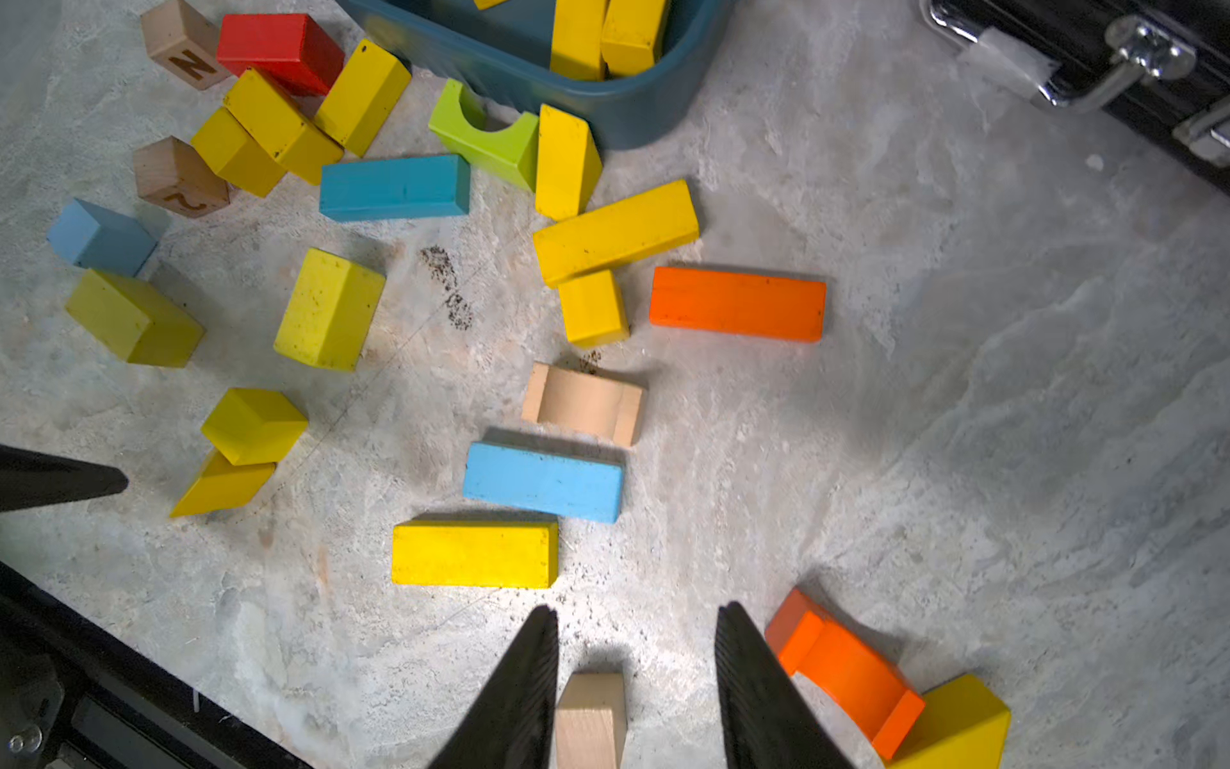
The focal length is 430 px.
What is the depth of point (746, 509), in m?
0.23
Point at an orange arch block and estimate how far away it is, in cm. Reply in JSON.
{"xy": [817, 650], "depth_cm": 20.6}
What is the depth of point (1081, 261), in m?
0.22
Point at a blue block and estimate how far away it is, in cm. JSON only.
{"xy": [523, 479], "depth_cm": 23.4}
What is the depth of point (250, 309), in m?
0.27
